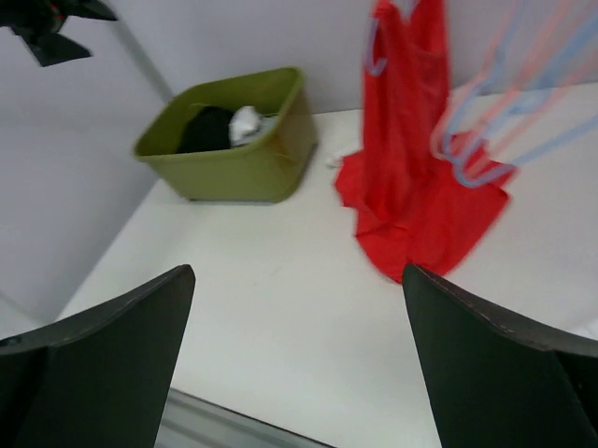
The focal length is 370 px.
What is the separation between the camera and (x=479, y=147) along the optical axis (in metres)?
0.660

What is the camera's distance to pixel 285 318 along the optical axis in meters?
0.590

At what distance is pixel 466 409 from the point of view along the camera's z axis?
3.73 inches

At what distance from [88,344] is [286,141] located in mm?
653

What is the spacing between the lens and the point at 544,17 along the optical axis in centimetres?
64.5

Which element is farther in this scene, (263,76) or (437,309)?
(263,76)

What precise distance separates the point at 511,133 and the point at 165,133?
0.758 metres

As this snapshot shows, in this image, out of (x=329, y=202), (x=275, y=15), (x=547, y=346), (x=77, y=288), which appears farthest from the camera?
(x=77, y=288)

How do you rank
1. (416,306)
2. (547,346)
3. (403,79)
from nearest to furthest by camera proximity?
(547,346) < (416,306) < (403,79)

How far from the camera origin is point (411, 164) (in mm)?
563

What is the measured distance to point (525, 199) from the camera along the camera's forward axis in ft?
1.872

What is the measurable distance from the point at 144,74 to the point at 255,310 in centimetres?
80.6

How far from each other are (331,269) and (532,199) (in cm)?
33.6

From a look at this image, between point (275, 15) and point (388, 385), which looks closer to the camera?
point (388, 385)

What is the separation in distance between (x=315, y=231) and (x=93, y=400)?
613mm

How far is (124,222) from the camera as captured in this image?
1.009 metres

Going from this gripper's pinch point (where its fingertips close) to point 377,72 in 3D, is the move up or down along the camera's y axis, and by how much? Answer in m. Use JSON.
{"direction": "up", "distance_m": 0.200}

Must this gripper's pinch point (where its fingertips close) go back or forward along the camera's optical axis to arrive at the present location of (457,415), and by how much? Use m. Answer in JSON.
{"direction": "back", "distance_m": 0.049}

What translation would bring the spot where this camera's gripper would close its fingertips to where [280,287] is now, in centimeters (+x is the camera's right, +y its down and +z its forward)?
(-3.2, 8.5, 48.4)

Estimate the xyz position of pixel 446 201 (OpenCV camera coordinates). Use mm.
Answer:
(245, -46, 610)

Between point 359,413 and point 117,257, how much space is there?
67.6 centimetres

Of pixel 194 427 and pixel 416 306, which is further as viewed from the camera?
pixel 194 427

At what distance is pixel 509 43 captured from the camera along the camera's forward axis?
695 millimetres

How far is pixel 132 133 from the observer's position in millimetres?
1016

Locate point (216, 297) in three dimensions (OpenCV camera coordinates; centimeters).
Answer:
(-15.5, 12.7, 67.3)

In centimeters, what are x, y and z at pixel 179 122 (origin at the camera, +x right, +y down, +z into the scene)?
(-30.7, -27.1, 92.9)

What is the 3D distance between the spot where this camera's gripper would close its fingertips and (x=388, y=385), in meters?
0.389
